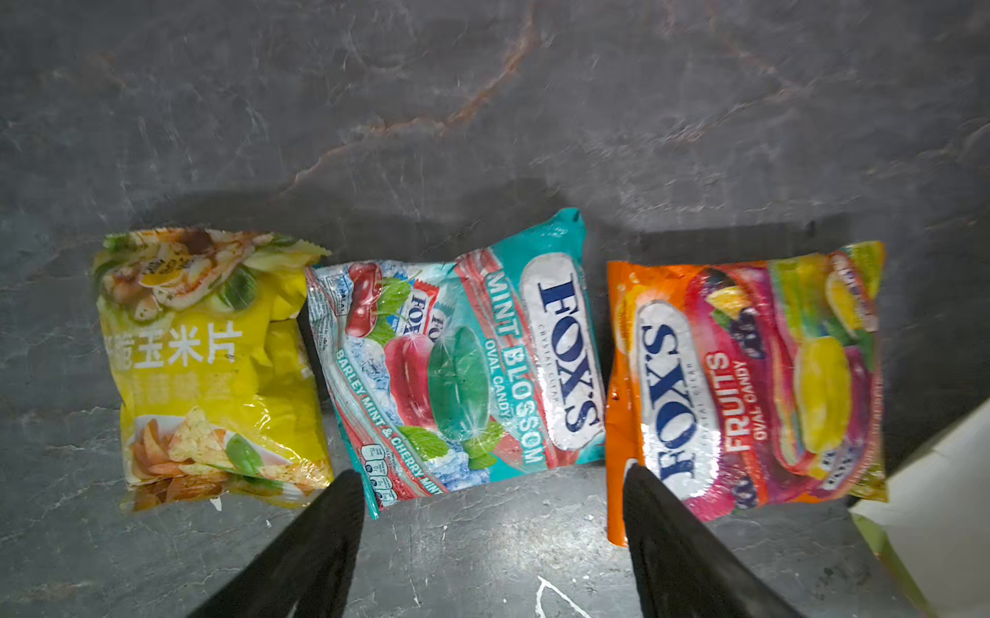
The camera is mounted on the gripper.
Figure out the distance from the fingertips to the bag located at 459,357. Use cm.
8.3 centimeters
